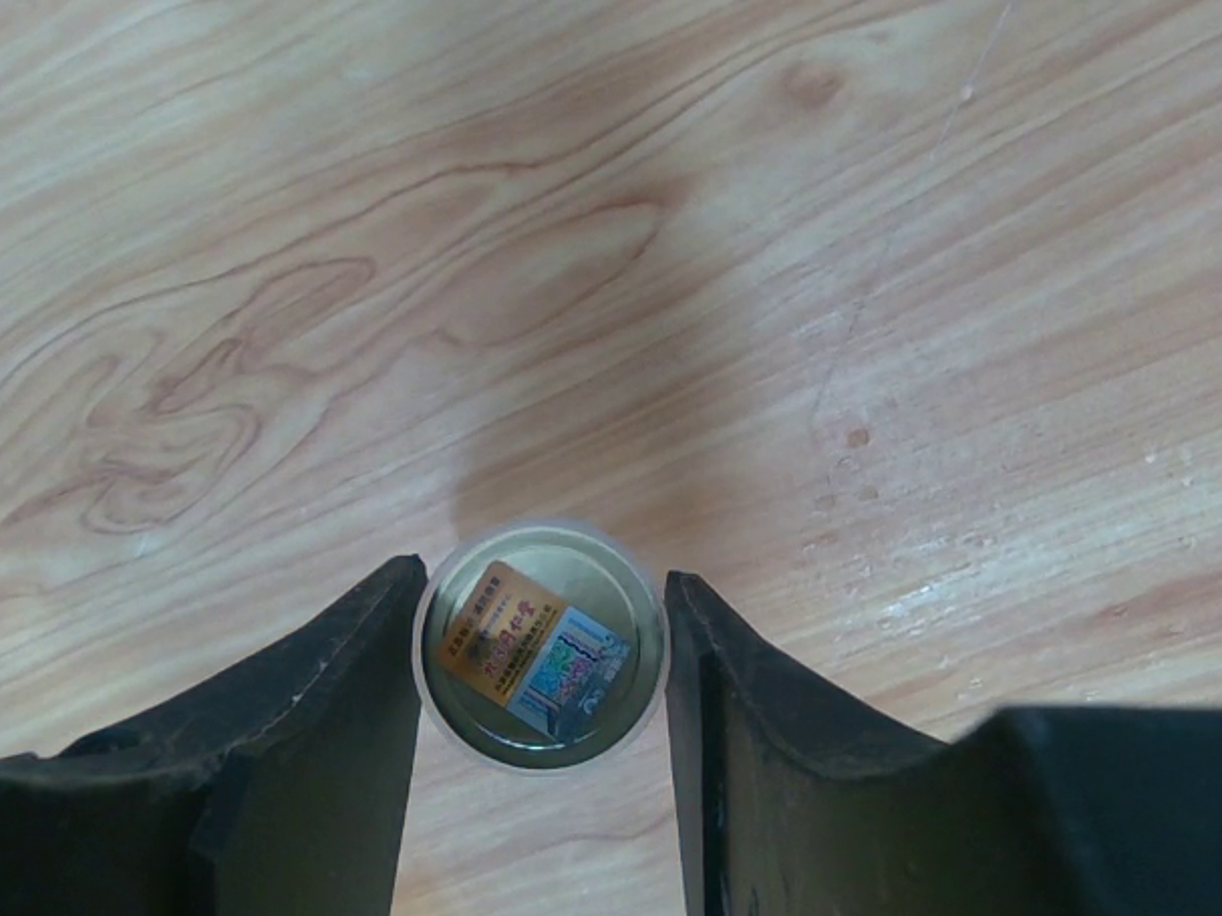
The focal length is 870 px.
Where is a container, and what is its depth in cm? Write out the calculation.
Pixel: (542, 629)
Edge pixels: (541, 520), (541, 770)
Span in pixels = 770 - 520 = 250 px
Real span ~ 3.8 cm
Depth = focal length * real span / span in pixels = 870 * 3.8 / 250 = 13.2 cm
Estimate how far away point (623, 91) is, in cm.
14.3
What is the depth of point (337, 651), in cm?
10.2
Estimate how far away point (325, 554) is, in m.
0.173
